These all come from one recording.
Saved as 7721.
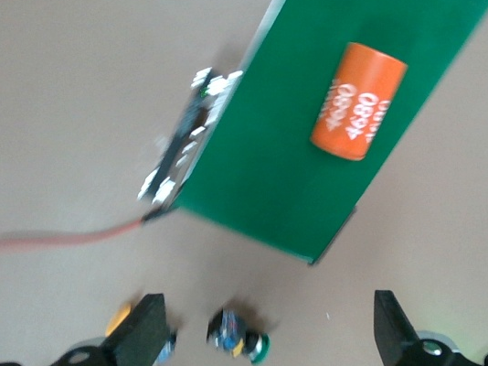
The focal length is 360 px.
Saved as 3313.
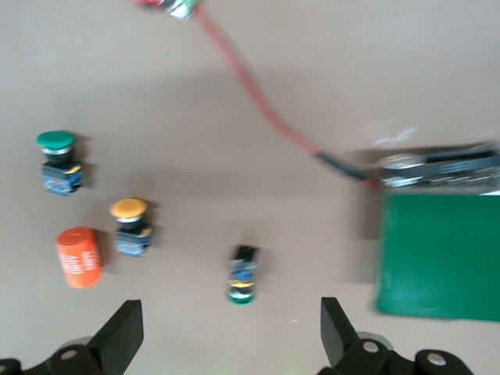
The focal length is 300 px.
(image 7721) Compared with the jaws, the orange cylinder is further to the right in the image.
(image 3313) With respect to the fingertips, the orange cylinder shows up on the left side of the frame.
